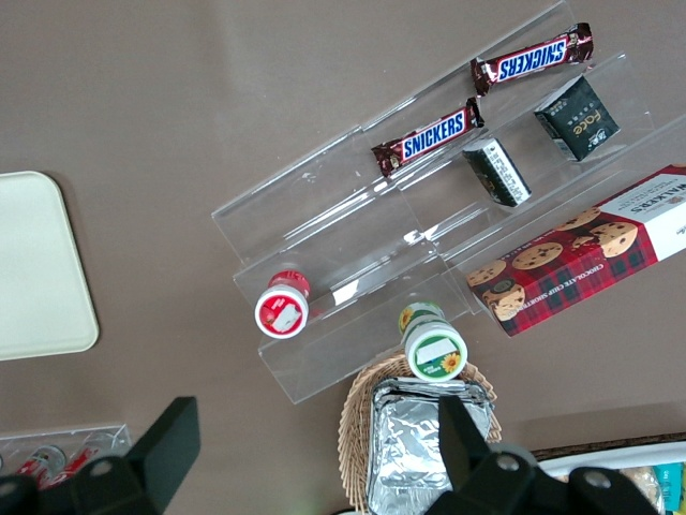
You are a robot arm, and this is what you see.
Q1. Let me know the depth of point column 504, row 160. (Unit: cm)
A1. It's 42.1 centimeters away.

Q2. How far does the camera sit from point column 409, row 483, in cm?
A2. I'd say 56.7 centimeters.

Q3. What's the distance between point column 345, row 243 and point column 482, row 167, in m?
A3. It's about 0.204 meters.

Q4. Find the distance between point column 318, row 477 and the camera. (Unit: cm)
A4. Point column 318, row 477 sits about 66.1 centimeters away.

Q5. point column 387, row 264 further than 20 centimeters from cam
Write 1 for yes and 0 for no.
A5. 1

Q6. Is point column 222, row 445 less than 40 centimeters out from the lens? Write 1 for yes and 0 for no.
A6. 0

